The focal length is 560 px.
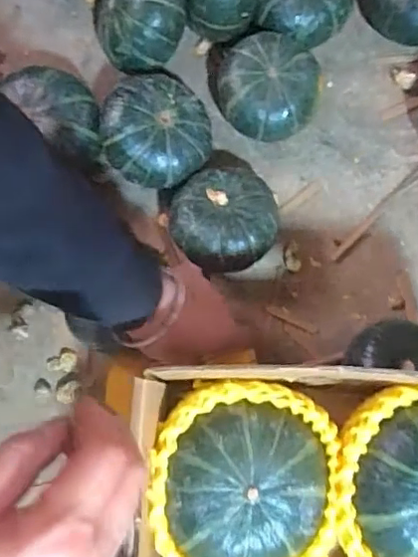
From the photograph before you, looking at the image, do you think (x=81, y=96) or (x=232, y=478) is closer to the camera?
(x=232, y=478)

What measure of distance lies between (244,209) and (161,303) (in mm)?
134

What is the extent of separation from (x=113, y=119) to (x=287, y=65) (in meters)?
0.162

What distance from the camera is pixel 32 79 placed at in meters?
0.500

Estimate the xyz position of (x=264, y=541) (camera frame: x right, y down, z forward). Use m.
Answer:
(0.033, 0.156, 0.323)

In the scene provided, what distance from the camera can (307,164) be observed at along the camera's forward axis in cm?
55.2

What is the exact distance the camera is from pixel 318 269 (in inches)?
20.59

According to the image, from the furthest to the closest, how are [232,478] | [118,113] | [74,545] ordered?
[118,113] → [232,478] → [74,545]

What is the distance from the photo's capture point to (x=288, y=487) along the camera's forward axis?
0.327m

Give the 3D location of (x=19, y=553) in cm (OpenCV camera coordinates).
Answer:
(-6.9, 10.1, 20.3)

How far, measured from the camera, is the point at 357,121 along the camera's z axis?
0.557 meters

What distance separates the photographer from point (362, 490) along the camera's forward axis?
1.084 ft

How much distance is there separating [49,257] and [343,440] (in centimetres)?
21.3

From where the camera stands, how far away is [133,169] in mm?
493

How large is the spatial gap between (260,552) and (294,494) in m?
0.040

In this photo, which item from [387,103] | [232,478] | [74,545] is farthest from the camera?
[387,103]

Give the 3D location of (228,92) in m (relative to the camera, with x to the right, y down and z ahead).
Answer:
(0.018, -0.167, 0.510)

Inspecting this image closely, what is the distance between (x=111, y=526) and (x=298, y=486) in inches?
5.38

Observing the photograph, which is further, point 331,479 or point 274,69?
point 274,69

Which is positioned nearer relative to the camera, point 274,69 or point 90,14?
point 274,69

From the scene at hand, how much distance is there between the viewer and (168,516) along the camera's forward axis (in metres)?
0.332

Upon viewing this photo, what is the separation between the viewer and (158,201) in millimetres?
545

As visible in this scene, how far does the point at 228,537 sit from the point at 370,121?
416mm
